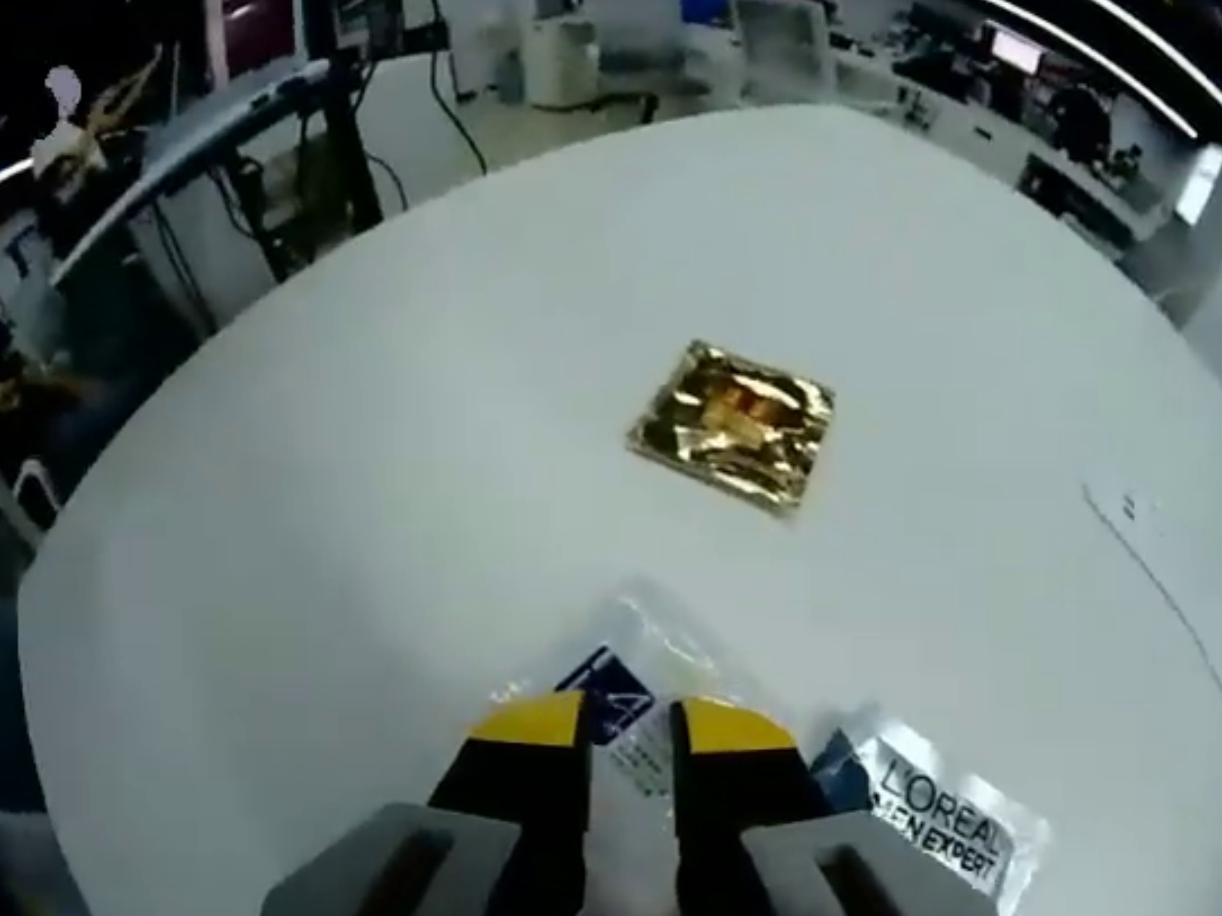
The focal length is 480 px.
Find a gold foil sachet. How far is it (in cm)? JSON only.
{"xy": [732, 421], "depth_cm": 17.3}
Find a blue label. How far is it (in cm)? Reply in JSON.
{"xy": [629, 683], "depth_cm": 12.7}
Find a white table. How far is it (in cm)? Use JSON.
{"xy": [392, 458], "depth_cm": 16.7}
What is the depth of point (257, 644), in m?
0.126
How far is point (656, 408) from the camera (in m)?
0.176
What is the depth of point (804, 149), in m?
0.361
